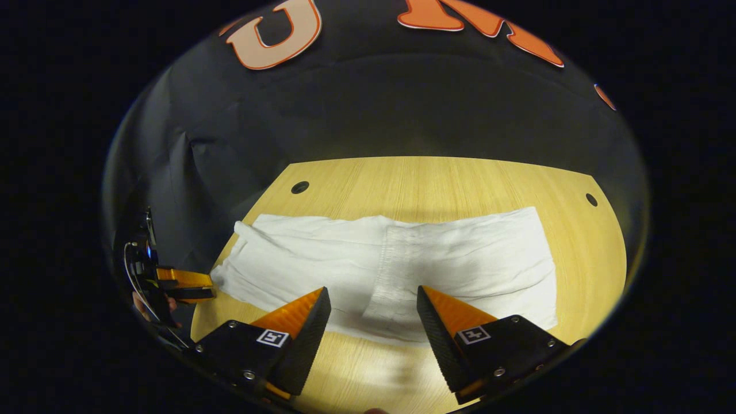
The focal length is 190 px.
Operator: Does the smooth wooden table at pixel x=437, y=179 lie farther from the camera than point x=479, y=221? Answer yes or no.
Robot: Yes
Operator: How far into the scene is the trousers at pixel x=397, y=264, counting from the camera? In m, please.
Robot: 0.246 m
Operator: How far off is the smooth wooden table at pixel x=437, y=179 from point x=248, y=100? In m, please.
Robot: 0.585 m
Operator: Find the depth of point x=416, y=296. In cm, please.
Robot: 20.9 cm
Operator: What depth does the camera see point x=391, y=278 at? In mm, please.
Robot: 235 mm
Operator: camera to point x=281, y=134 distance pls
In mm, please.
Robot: 492 mm
